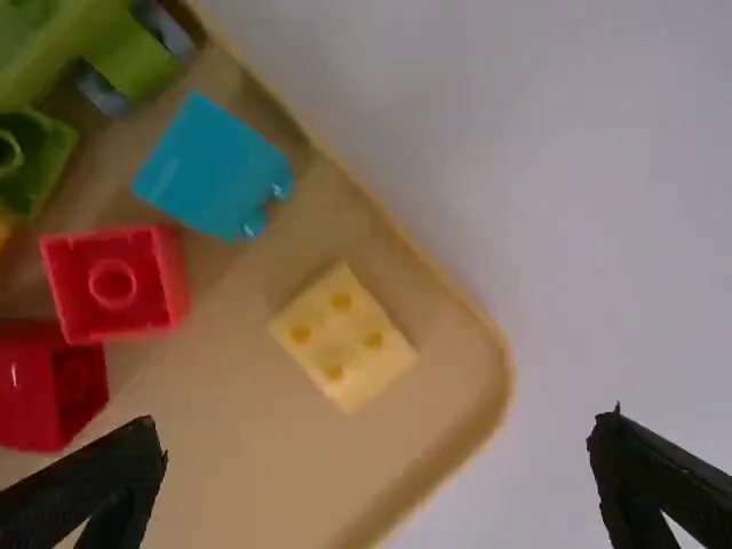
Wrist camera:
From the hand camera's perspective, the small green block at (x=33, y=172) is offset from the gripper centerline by 1.7 inches up.
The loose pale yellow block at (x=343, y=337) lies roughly 2.2 inches from the fingertips.
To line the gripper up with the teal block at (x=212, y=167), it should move 1.8 inches left and 1.8 inches up.
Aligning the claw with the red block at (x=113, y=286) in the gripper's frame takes 3.1 inches left and 0.5 inches up.
